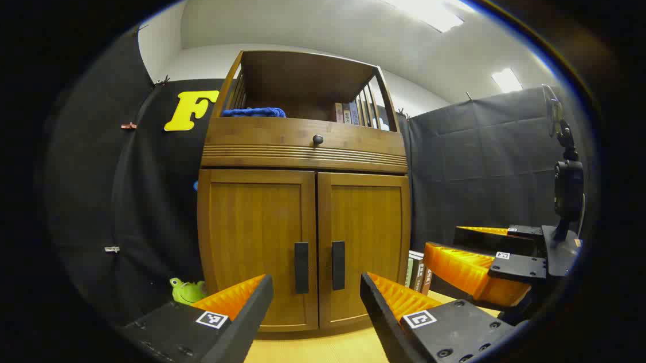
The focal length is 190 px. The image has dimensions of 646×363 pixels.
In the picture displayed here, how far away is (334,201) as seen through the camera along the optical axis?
443mm

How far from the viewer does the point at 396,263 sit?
466mm

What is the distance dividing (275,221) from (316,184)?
0.140m

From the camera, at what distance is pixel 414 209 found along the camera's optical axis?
4.196 ft

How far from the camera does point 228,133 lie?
405mm

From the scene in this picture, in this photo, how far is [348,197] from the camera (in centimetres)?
45.6

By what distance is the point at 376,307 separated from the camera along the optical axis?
8.7cm

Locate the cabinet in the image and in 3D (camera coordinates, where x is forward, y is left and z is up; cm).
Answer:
[305,211], at (41.4, 3.9, -7.8)

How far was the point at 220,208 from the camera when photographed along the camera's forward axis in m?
0.365

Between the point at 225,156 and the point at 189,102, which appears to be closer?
the point at 225,156

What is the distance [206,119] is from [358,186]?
867 millimetres

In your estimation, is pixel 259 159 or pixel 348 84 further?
pixel 348 84

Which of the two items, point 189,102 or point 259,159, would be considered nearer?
point 259,159

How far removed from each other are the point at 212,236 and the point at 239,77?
68.1 centimetres

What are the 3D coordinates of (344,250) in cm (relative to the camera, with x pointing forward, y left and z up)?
(40.6, -5.2, -18.6)

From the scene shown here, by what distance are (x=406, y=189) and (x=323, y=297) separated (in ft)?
1.379

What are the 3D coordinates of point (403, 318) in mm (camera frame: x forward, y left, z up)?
(62, -43, -79)

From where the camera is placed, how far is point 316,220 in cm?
42.9
